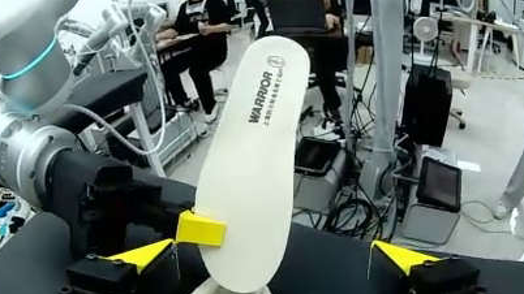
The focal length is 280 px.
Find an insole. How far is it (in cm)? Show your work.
Position in the image: (244, 187)
Opposite edges: (206, 158), (292, 168)
Span in the image = √((292 - 206)² + (168 - 158)²) = 87 px
True span ≈ 7.6 cm
Depth = focal length · true span / span in the image = 280 · 7.6 / 87 = 24.5 cm
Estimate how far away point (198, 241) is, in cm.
21.4
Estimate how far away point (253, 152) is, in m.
0.237
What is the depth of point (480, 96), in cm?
241.4
